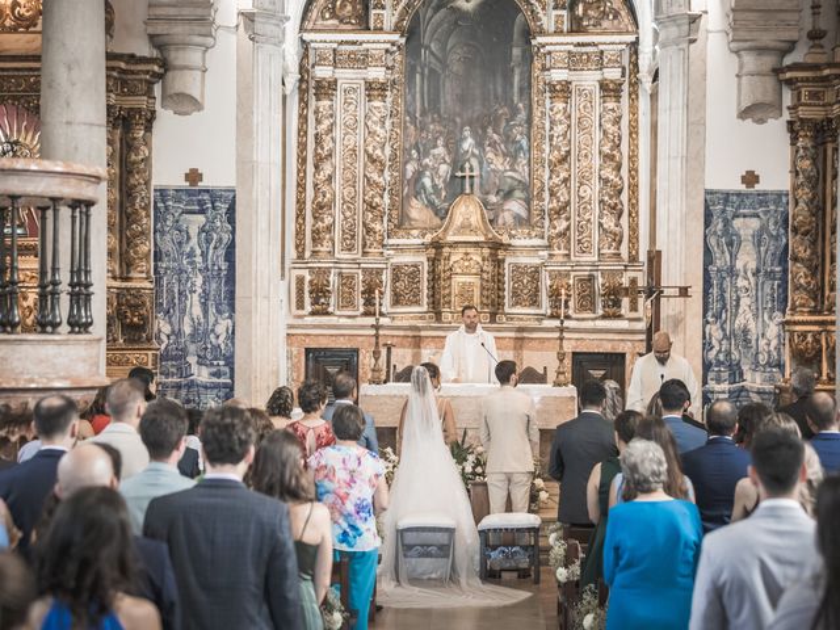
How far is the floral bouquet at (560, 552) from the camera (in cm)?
912.5
